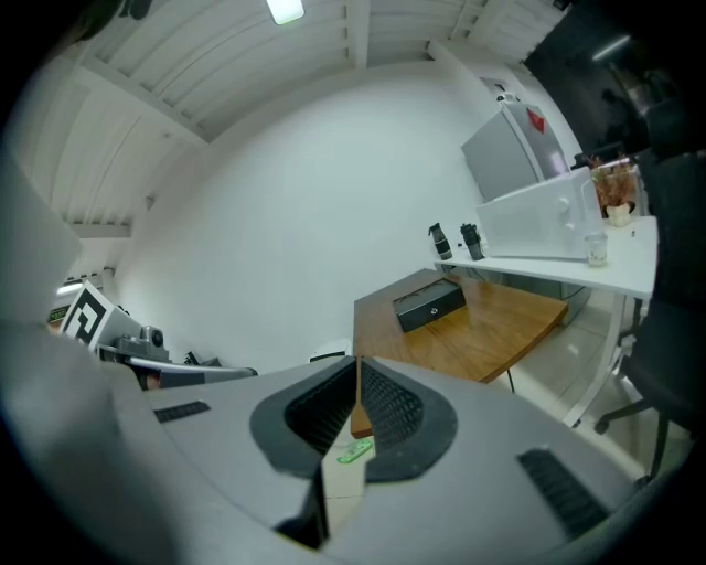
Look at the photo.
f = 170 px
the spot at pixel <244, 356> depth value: 132.1 cm
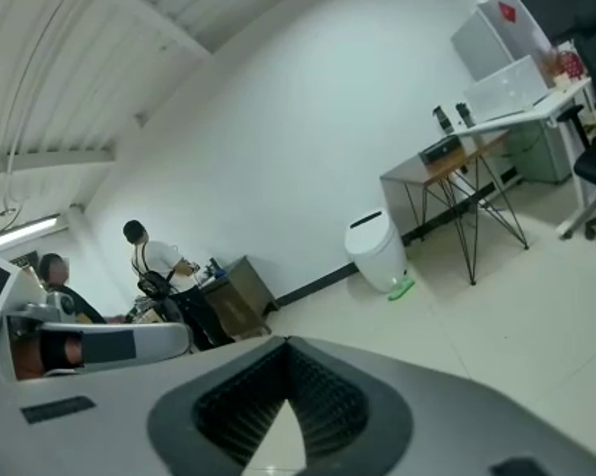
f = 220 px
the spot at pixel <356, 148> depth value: 183.5 cm
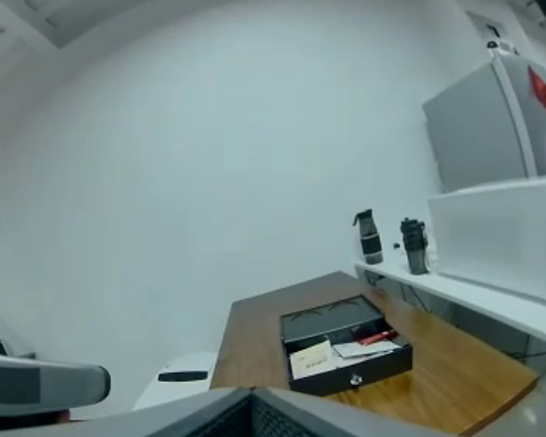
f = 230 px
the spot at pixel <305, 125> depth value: 119.0 cm
